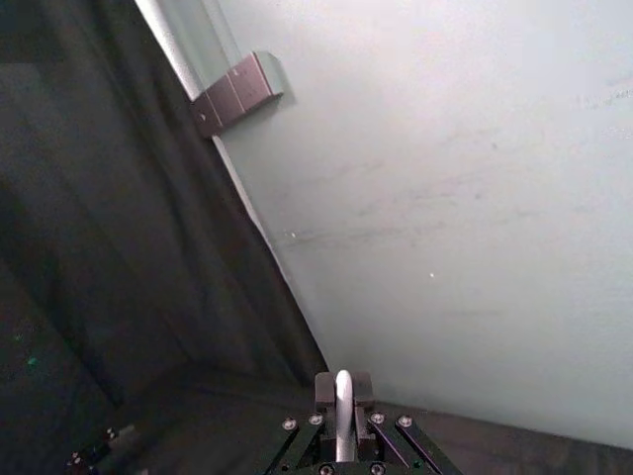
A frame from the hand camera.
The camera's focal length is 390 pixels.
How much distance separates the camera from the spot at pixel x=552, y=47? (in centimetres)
Approximately 49.6 centimetres.
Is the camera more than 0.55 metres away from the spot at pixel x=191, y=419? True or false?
True.
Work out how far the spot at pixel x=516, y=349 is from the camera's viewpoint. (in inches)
Approximately 28.3 inches.
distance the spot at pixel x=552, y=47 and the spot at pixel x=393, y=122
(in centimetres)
Approximately 24.6 centimetres.
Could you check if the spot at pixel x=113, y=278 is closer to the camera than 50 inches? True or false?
True.
